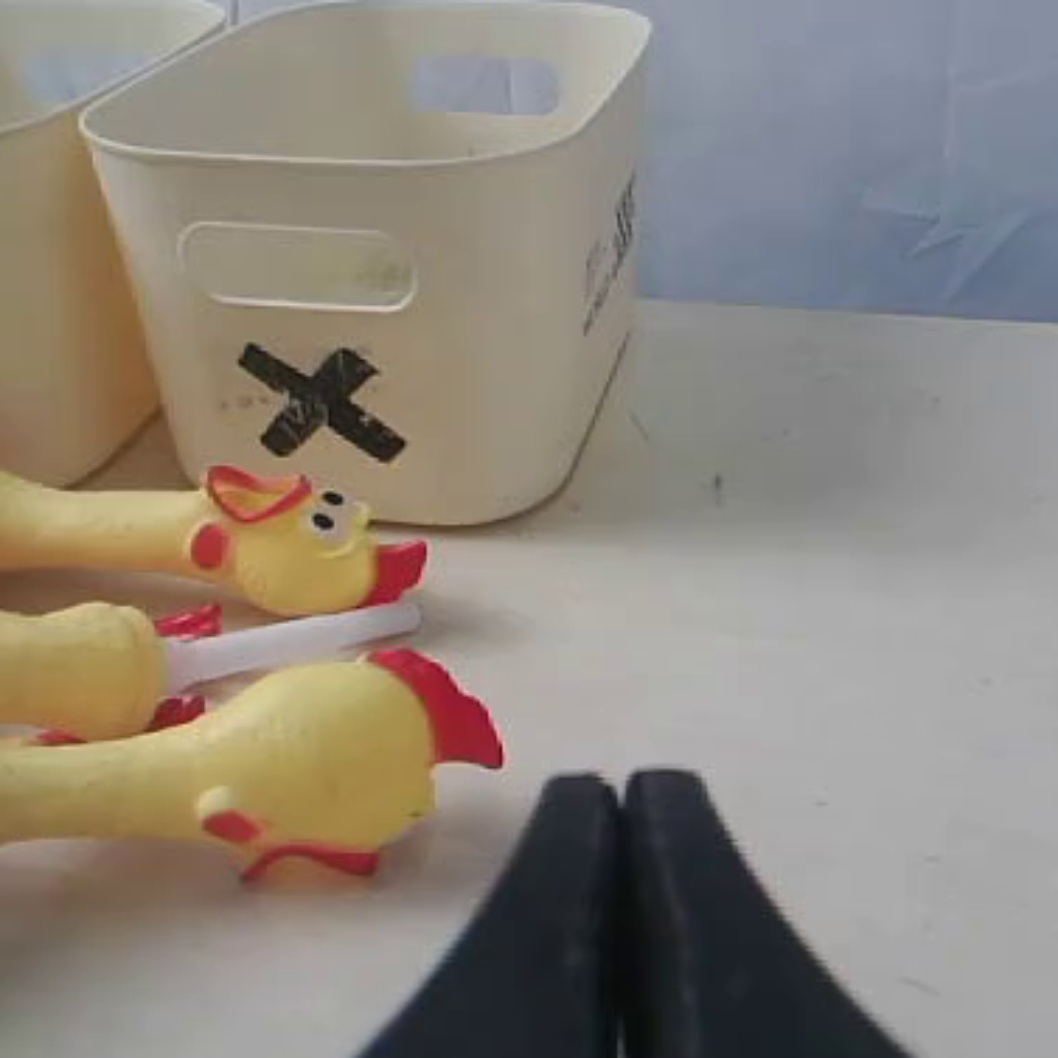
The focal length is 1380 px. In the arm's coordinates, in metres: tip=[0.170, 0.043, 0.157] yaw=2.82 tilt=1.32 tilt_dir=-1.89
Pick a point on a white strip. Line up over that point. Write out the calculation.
White strip: at (287, 638)
Spot straight below the gripper: below the image
Gap right in the image ≈ -0.103 m
Gap up in the image ≈ 0.250 m
Image right, in the arm's axes = (cos(yaw), sin(yaw)) = (cos(2.82), sin(2.82)) = (-0.949, 0.316)
Image up, in the arm's axes = (-sin(yaw), cos(yaw)) = (-0.316, -0.949)
Move = gap right * image right + gap up * image up = -0.103 * (-0.949, 0.316) + 0.250 * (-0.316, -0.949) = (0.019, -0.270) m
New position = tip + move = (0.170, 0.043) + (0.019, -0.270) = (0.189, -0.227) m
Distance to move = sqrt(0.019^2 + (-0.270)^2) = 0.271 m
Lined up before the move (within 0.02 m)? 0.271 >= 0.02, so no
